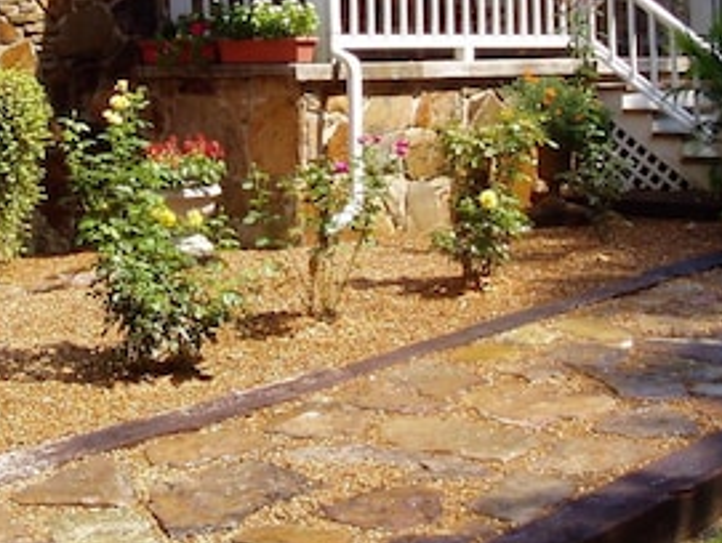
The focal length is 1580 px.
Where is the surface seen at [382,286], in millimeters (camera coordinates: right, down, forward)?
(107, 74, 8277)

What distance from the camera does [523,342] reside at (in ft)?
23.2

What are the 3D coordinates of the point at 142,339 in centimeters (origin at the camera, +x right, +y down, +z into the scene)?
(-87, 27, 627)

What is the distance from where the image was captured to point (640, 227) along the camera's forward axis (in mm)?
10279

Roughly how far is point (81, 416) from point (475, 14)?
22.5 feet

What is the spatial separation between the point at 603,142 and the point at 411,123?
4.14 ft

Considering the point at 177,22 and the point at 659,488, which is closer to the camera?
the point at 659,488

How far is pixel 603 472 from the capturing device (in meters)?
5.15

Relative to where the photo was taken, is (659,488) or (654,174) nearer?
(659,488)

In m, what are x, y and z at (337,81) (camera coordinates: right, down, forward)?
(-0.15, -1.17, 9.72)

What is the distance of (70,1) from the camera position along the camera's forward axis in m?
10.1

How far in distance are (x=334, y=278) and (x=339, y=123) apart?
1.66 meters

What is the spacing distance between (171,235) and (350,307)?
1.54 meters

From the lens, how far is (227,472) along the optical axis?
17.1 feet

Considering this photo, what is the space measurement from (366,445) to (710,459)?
1140mm

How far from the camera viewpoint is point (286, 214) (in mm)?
9465

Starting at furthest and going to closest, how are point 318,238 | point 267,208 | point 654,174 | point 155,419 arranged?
point 654,174 → point 267,208 → point 318,238 → point 155,419

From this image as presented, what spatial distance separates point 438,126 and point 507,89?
2.14 feet

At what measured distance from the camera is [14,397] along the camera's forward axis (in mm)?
6067

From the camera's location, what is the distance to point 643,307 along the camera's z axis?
782 cm

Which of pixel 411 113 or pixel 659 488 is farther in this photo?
pixel 411 113

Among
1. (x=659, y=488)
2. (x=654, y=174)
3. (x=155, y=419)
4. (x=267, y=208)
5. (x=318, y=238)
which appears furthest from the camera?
(x=654, y=174)

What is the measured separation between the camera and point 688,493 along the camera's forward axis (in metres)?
4.81
